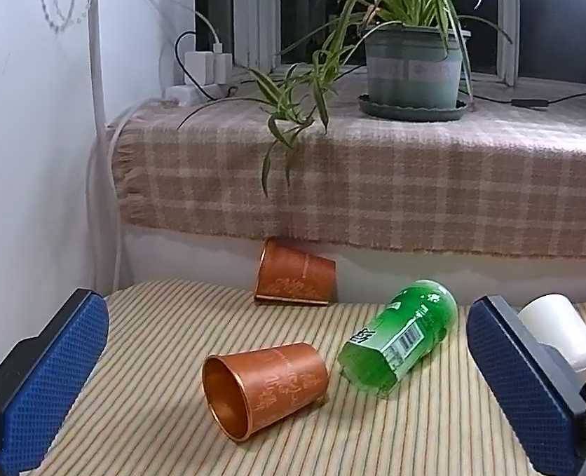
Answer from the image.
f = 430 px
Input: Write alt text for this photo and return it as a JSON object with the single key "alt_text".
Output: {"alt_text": "Two copper-coloured cups and a green bottle lie on a striped cloth between blue gripper fingers, with a potted plant on the ledge behind."}
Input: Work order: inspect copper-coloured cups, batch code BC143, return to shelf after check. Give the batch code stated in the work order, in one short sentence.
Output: The batch code is BC143.
Input: How far away from the viewer does the green plastic bottle at (399, 337) sit in centimetres?
Output: 35.6 centimeters.
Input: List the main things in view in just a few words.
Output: Two copper-coloured cups, green bottle, white object, potted plant, plaid cloth, chargers, gripper fingers
Input: Estimate the distance between the camera and the checked windowsill cloth at (423, 186). Measure in centimetres.
Output: 44.7 centimeters.
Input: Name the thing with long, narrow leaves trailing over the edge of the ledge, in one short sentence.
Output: It is a potted plant.
